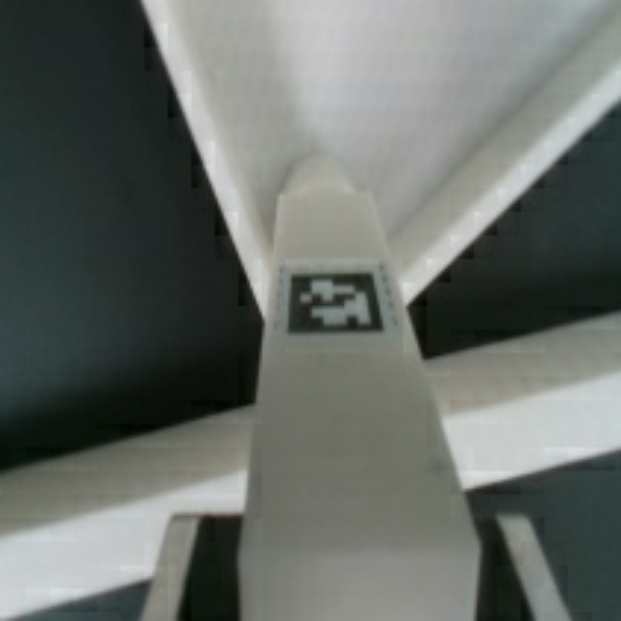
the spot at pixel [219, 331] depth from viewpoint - 20 centimetres
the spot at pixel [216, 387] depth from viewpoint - 21 centimetres
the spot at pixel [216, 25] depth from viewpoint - 17 centimetres
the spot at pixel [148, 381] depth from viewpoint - 20 centimetres
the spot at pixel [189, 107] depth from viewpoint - 15 centimetres
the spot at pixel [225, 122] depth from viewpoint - 18 centimetres
